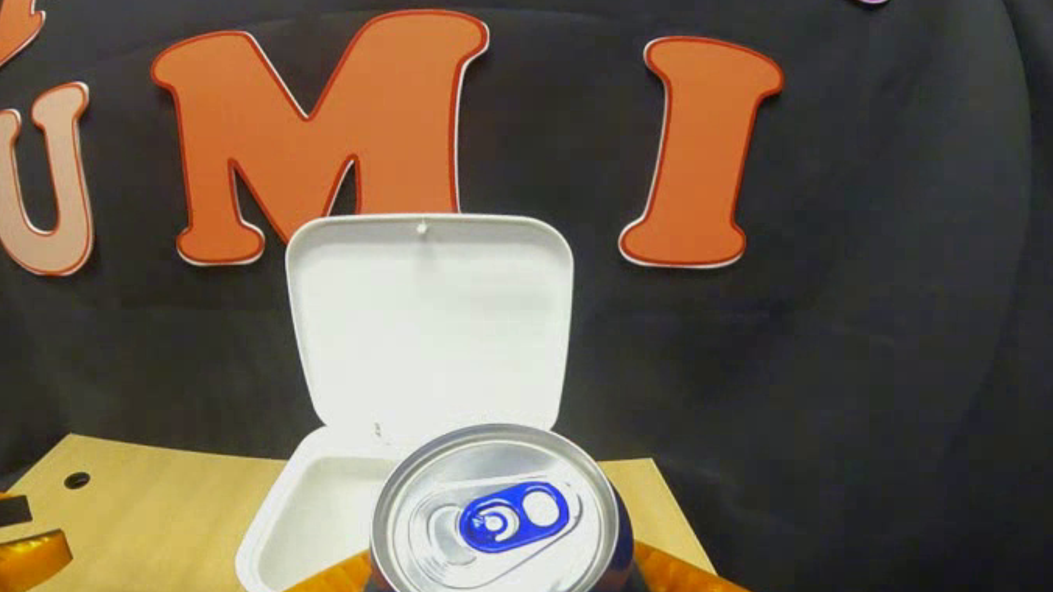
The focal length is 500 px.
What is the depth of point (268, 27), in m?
0.336
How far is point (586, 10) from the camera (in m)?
0.360
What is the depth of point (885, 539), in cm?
53.5
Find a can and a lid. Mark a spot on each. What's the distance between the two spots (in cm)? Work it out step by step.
Can: at (499, 527), depth ≈ 11.1 cm
Lid: at (429, 293), depth ≈ 31.7 cm
Gap in the image plane ≈ 9.4 cm
Depth gap = 31.7 - 11.1 = 20.6 cm
Straight-line distance = √(gap in the image plane² + depth gap²) = √(9.4² + 20.6²) = 22.6 cm
